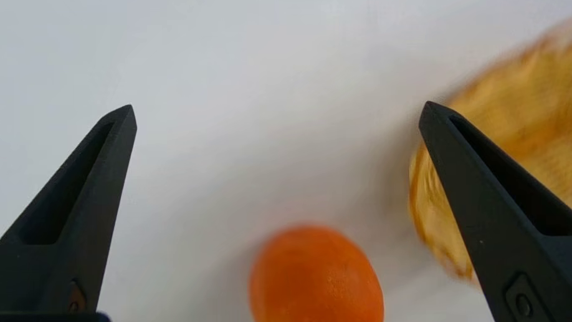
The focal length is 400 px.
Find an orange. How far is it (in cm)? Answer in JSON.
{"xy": [317, 306], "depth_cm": 19.4}
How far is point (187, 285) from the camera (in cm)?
26.5
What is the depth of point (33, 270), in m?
0.07
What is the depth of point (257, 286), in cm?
20.8
